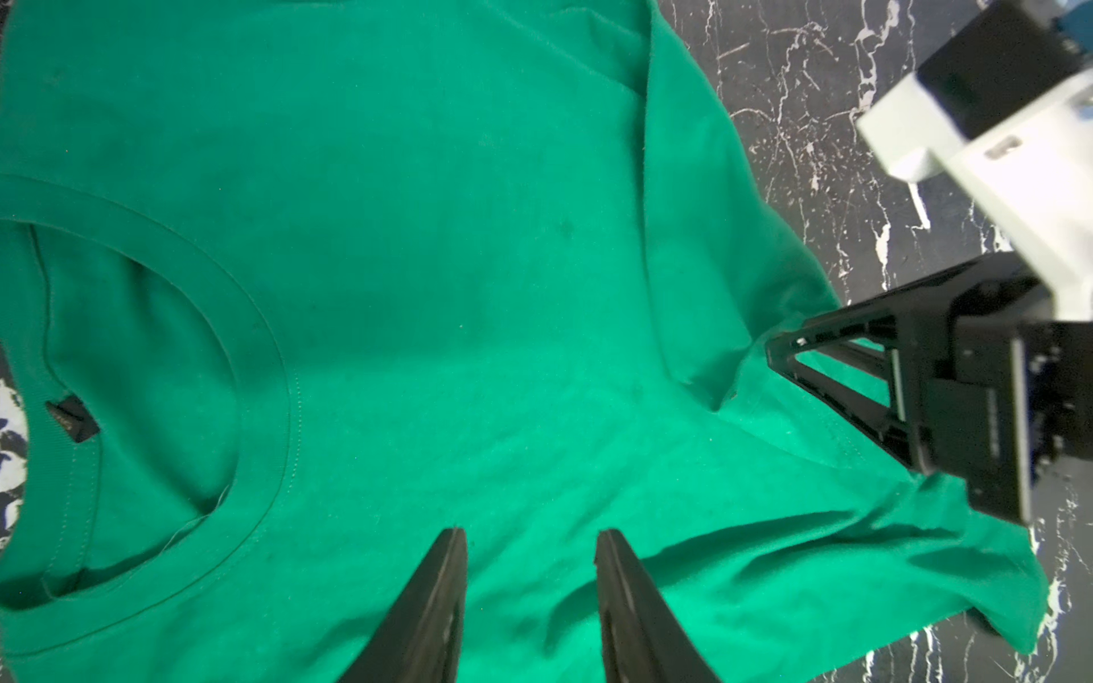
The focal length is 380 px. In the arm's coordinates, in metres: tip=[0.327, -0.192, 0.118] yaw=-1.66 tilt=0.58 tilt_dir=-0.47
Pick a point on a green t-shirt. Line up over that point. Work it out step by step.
Green t-shirt: pixel (404, 268)
Where the gripper would land: (487, 453)
Gap right in the image ≈ -0.042 m
Gap up in the image ≈ 0.088 m
Image right, in the arm's axes = (cos(yaw), sin(yaw)) = (cos(-1.66), sin(-1.66)) = (-0.089, -0.996)
Image up, in the arm's axes = (-sin(yaw), cos(yaw)) = (0.996, -0.089)
Move = gap right × image right + gap up × image up = -0.042 × (-0.089, -0.996) + 0.088 × (0.996, -0.089) = (0.091, 0.034) m
Target = tip + move = (0.327, -0.192) + (0.091, 0.034) = (0.418, -0.158) m
Distance to move = √(0.091² + 0.034²) = 0.097 m
Lined up before the move (within 0.02 m)? 0.097 ≥ 0.02, so no
